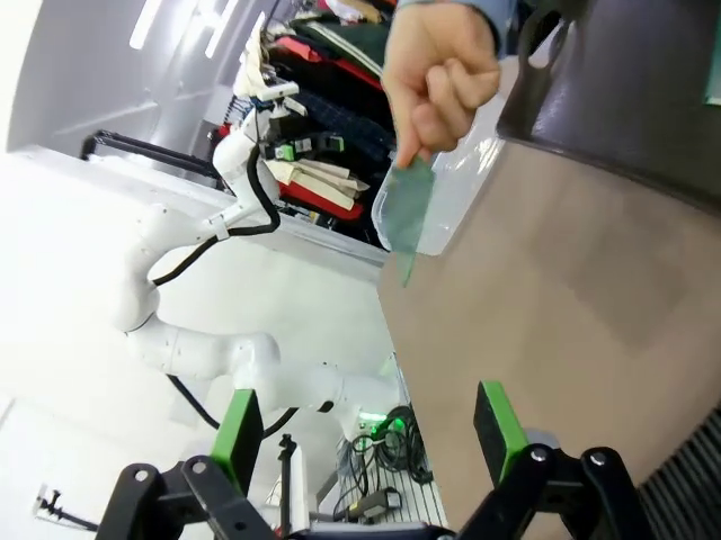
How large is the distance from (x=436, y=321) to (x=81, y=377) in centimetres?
242.6

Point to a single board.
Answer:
(408, 213)

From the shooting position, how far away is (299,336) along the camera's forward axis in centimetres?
210.8

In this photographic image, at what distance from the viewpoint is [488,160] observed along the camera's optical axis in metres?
0.623

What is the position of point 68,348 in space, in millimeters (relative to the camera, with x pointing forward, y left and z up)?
(1981, 1761, -417)

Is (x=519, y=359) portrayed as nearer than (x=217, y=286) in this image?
Yes

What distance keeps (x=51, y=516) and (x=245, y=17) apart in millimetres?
6257

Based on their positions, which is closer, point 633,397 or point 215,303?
point 633,397

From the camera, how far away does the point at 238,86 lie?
1713 mm

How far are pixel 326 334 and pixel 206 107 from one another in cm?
496.2

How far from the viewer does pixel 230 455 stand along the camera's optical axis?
0.103 metres

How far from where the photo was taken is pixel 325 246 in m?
2.152

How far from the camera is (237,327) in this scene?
80.39 inches

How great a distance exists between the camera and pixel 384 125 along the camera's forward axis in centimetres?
173.4

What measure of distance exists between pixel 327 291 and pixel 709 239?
6.026 ft

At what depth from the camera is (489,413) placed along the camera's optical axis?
0.118 metres

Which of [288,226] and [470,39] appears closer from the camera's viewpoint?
[470,39]

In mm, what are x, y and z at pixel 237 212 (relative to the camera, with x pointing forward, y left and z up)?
(845, 267, 144)
